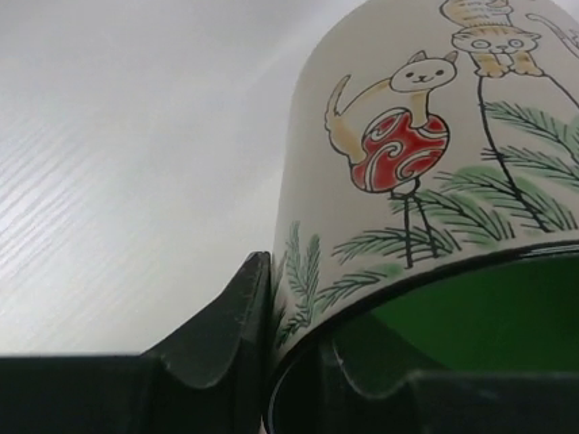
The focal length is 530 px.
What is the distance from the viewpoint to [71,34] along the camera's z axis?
21.1 cm

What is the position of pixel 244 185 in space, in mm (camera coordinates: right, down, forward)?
(-25, -17, 290)

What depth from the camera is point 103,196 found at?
9.67 inches

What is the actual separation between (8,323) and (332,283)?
206 mm

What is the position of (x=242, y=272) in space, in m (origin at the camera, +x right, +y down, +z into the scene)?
(-0.011, 0.013, 0.128)

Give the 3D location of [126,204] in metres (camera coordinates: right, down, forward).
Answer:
(-0.078, -0.006, 0.254)

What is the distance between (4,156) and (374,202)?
6.99 inches

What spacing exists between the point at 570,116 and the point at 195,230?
0.705 ft

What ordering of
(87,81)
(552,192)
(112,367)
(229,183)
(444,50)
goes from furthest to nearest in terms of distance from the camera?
(229,183), (87,81), (444,50), (552,192), (112,367)

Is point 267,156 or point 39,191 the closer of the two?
point 39,191

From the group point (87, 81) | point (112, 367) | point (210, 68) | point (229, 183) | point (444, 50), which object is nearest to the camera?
point (112, 367)

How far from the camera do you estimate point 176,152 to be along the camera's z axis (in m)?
0.258

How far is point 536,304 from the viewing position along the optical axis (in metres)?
0.133

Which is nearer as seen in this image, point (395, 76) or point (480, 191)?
point (480, 191)

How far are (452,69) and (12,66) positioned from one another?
0.173m

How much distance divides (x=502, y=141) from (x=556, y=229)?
0.021 meters

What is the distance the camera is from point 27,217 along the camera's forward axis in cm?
22.9

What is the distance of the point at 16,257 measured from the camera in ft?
0.764

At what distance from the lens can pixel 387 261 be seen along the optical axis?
0.086 m

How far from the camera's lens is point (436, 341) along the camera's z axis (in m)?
0.138

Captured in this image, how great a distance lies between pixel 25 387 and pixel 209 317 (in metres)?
0.065

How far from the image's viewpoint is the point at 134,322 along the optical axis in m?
0.282

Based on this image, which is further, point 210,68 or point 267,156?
point 267,156
